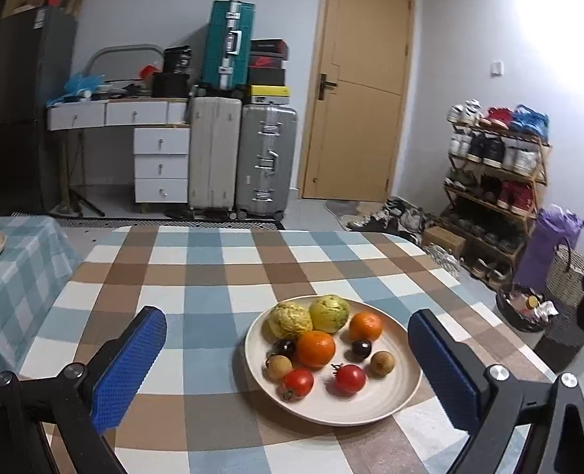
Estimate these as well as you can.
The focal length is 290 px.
3D distance between the point at (151,328) and the checked desk seen at (209,279) = 353 mm
depth of the checked desk seen at (209,279) = 440 mm
the point at (326,125) distance from the point at (111,211) = 1804 mm
sensor-to-point at (111,211) distance = 1721 mm
relative depth the point at (326,125) wrt the point at (311,241) = 1685 mm
distance camera to the point at (294,396) = 247 mm
nearest pick (the point at (151,328), the point at (400,367)) = the point at (151,328)
